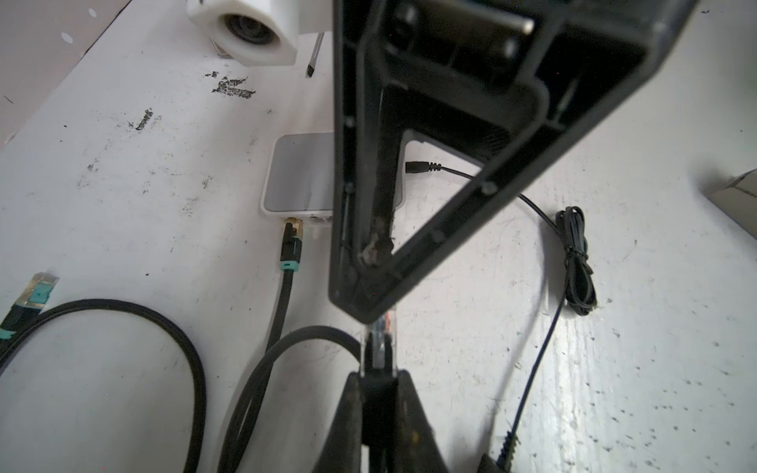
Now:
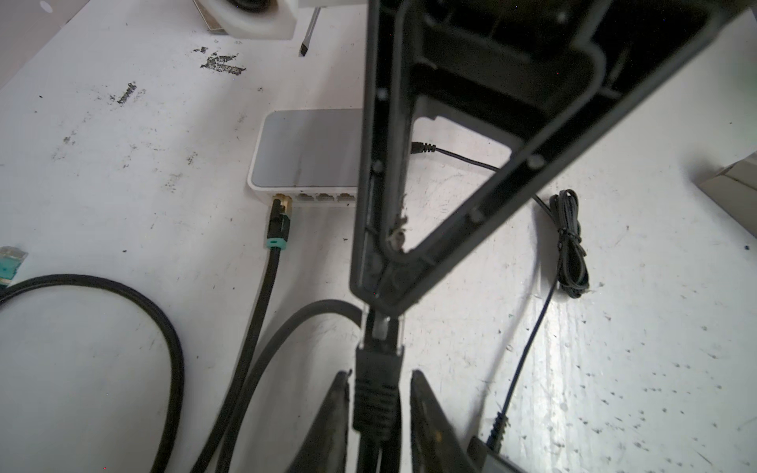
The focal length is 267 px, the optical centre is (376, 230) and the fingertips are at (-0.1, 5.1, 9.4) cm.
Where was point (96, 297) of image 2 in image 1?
[122, 320]
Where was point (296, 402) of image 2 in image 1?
[311, 421]
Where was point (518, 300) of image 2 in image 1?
[526, 317]
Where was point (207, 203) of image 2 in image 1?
[223, 226]
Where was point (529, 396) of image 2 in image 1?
[539, 414]
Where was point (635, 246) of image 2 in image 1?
[644, 261]
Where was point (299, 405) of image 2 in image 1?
[314, 424]
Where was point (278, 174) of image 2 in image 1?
[290, 198]
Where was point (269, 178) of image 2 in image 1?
[281, 202]
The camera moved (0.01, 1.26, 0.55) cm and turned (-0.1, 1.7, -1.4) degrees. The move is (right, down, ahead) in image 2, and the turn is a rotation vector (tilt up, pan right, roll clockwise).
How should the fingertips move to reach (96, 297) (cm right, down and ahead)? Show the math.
In image 1: (122, 320)
Lens distortion: small, but non-square pixels can throw off triangulation
Estimated depth ~ 17.9 cm
Right of the camera ~ -18.9 cm
Down from the camera ~ 4.2 cm
Offset = (right, down, depth) - fingertips = (-18.9, 4.2, 17.9) - (-0.1, 5.1, 9.4) = (-18.8, -0.9, 8.5) cm
Between the fingers? no
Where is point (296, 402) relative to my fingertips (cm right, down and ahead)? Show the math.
In image 1: (311, 421)
Lens distortion: small, but non-square pixels can throw off triangulation
Estimated depth ~ 14.9 cm
Right of the camera ~ -4.5 cm
Down from the camera ~ 9.0 cm
Offset = (right, down, depth) - fingertips = (-4.5, 9.0, 14.9) - (-0.1, 5.1, 9.4) = (-4.4, 3.9, 5.5) cm
Between the fingers? no
